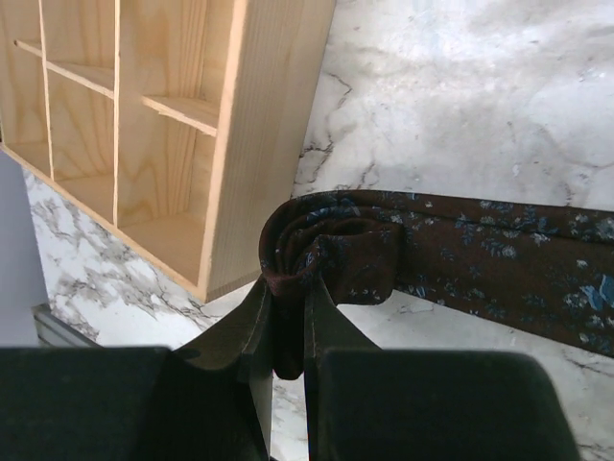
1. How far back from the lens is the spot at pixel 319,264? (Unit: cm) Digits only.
13.8
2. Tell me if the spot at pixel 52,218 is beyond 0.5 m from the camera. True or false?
false
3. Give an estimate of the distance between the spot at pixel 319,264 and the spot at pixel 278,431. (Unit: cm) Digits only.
5.7
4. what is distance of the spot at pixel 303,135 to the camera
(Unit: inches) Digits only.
7.5
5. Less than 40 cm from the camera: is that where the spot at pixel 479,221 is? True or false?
true
